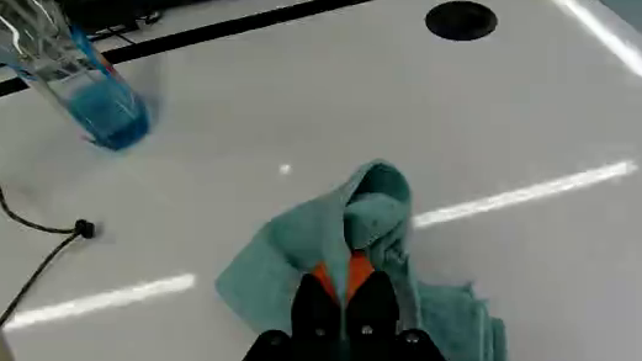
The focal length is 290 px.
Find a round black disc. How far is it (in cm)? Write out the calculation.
Position in the image: (455, 20)
Edge pixels: (425, 20), (497, 20)
Apparent span = 497 - 425 = 72 px
Real span ≈ 9.0 cm
Depth = focal length * real span / apparent span = 290 * 9.0 / 72 = 36.2 cm
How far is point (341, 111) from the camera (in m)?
0.321
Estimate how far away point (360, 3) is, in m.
0.442
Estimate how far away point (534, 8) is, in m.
0.385
